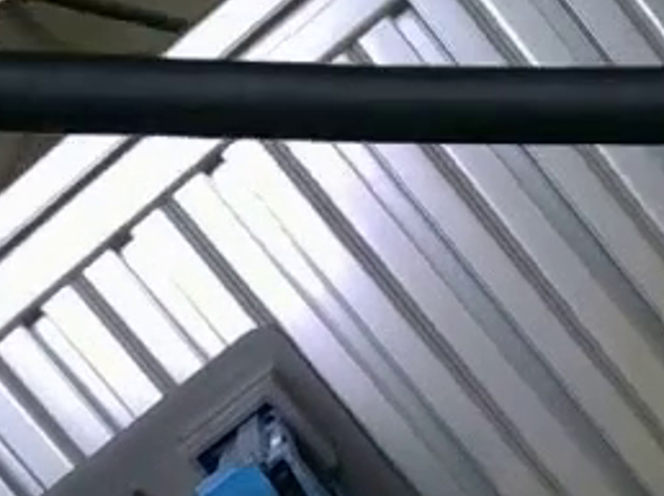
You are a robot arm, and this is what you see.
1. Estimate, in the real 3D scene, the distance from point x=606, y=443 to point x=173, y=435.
148mm
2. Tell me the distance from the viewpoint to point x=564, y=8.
358mm
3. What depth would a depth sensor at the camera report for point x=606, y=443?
347mm
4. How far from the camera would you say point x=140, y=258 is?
345mm
